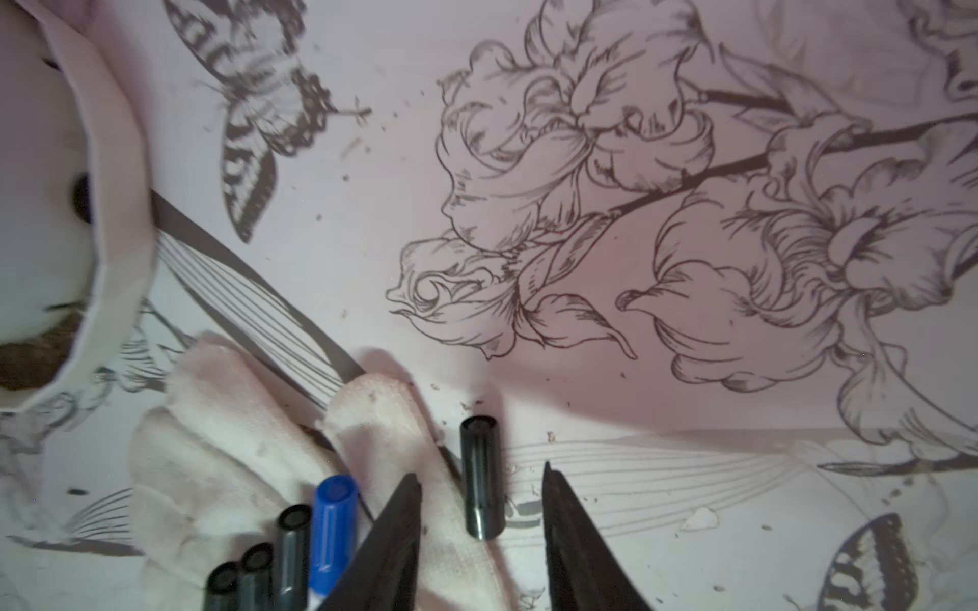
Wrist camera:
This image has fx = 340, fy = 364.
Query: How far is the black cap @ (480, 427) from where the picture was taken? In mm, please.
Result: Approximately 113 mm
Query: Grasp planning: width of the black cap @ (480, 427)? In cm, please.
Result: Approximately 1.3 cm
